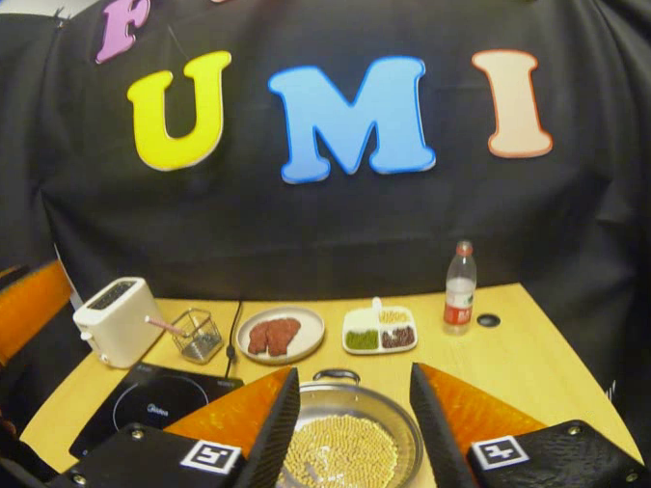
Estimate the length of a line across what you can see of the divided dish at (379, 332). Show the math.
Actual size ~ 15.8 cm
Edges: (344, 327), (415, 325)
Size in the image = sqrt((415 - 344)**2 + (327 - 325)**2) = 71 px
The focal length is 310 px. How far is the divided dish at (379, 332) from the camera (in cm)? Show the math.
Distance = focal length * actual size / size in the image = 310 * 15.8 / 71 = 69.0 cm
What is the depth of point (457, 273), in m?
0.570
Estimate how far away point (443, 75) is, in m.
0.568
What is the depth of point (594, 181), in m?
0.582
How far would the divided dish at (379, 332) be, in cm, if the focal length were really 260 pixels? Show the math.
Distance = focal length * actual size / size in the image = 260 * 15.8 / 71 = 57.9 cm
